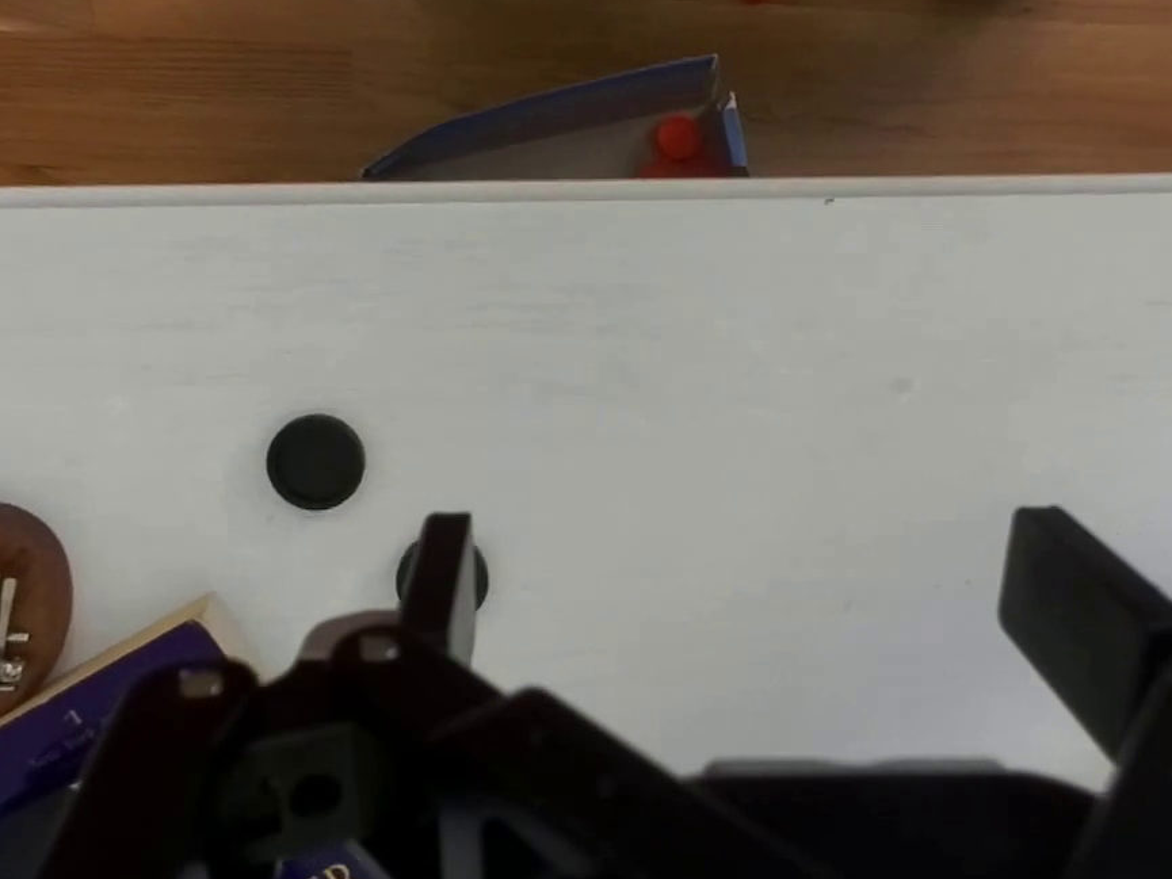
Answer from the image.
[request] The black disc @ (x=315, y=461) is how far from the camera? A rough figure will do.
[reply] about 33 cm
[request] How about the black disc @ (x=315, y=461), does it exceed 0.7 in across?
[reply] yes
